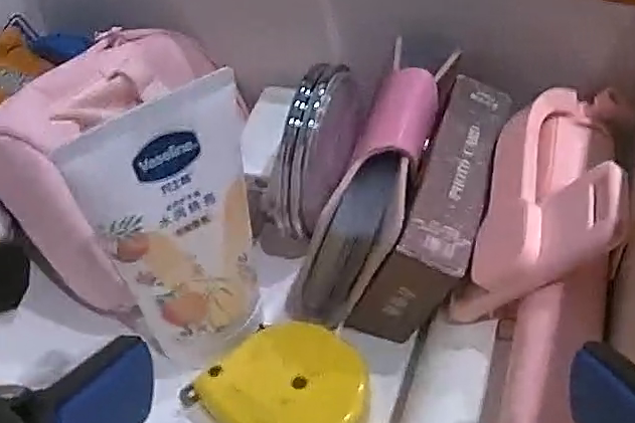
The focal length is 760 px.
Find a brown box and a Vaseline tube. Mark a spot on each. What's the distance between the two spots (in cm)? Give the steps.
Brown box: at (448, 201), depth ≈ 24.6 cm
Vaseline tube: at (175, 222), depth ≈ 22.2 cm
Gap across the image ≈ 8.4 cm
Depth gap = 24.6 - 22.2 = 2.4 cm
Total distance = sqrt(gap across the image^2 + depth gap^2) = sqrt(8.4^2 + 2.4^2) = 8.7 cm
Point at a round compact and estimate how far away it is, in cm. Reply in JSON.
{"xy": [312, 141], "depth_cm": 27.8}
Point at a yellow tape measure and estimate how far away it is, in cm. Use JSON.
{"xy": [282, 397], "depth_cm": 23.6}
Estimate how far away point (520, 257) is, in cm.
21.8
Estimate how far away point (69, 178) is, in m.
0.20
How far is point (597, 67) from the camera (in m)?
0.28
